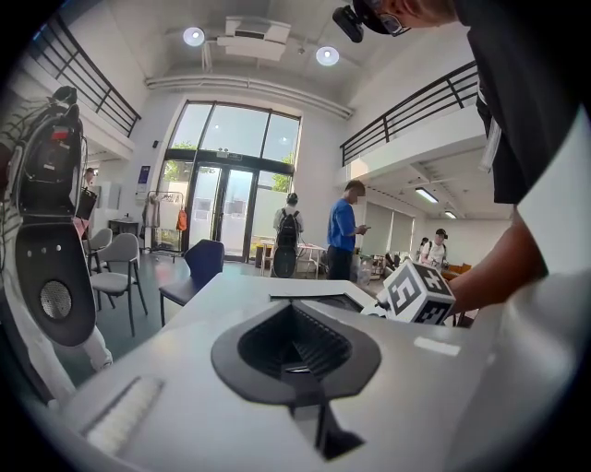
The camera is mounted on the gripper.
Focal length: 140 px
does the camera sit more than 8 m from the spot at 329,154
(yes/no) No.
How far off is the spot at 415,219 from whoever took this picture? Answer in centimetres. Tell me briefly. Measured from the camera, the spot at 415,219 is 481.3 cm away.
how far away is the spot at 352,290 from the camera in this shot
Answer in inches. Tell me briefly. The spot at 352,290 appears at a camera distance of 24.7 in.
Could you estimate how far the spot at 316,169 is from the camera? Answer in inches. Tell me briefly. The depth of the spot at 316,169 is 147.0 in.
